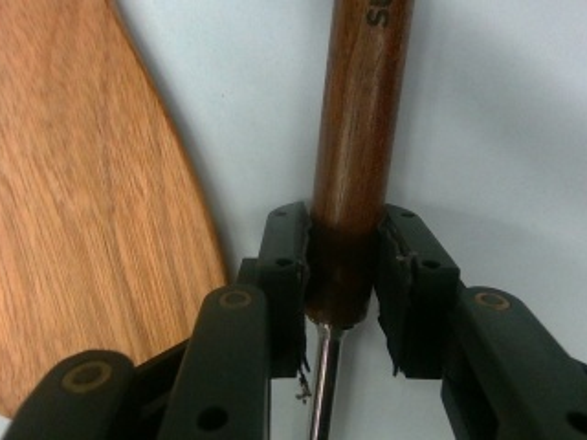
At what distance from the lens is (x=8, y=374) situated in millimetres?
113

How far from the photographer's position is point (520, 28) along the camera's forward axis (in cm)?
9.6

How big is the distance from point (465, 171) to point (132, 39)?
3.58 inches

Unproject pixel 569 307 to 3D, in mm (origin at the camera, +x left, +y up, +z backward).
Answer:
(-82, -26, -116)

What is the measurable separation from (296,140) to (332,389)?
64 mm

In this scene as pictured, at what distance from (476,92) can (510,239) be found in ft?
0.136

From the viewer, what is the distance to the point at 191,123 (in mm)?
103

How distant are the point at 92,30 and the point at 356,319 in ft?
0.301

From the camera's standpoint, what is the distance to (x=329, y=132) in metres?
0.085

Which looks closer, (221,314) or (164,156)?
(221,314)

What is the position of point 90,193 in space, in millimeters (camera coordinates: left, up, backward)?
(51, 7, -101)

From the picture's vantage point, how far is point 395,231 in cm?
8.6

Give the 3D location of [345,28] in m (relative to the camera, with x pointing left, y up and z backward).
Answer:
(-0.010, 0.038, -0.079)

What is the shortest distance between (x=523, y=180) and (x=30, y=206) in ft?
0.424

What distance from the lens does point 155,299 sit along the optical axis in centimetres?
10.8

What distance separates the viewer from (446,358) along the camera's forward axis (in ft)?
0.244

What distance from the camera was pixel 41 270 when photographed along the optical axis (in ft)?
0.347

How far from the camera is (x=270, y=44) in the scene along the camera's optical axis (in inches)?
3.87

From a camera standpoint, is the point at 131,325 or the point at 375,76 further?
the point at 131,325

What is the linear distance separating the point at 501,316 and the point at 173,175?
0.078 metres

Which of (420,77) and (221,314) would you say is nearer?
(221,314)
